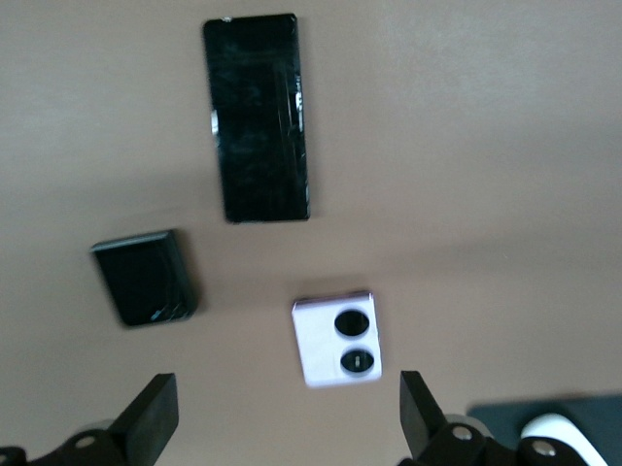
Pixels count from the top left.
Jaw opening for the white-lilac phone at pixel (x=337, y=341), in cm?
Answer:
I'd put it at 7.6 centimeters.
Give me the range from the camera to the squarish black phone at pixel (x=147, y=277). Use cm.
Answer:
Maybe 33.5 centimeters.
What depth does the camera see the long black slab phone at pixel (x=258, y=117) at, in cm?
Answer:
Somewhere near 29.8 centimeters.
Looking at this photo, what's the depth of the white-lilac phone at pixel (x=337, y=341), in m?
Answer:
Its depth is about 0.351 meters.
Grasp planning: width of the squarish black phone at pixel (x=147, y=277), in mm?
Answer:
That'd be about 74 millimeters.
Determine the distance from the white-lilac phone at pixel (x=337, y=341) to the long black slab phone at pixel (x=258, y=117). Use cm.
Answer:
I'd say 20.9 centimeters.
